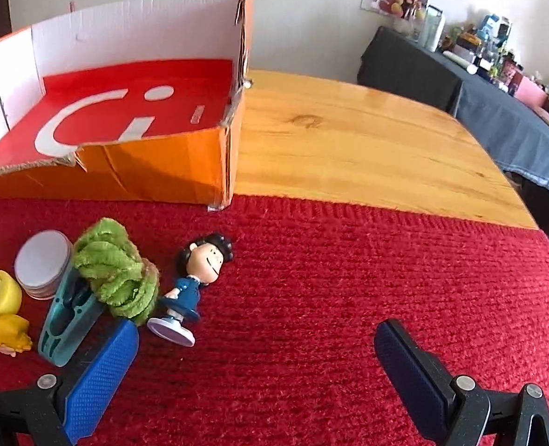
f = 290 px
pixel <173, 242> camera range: 147 millimeters
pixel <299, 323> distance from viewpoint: 127 millimeters
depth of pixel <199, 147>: 133 millimeters
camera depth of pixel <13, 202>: 147 millimeters
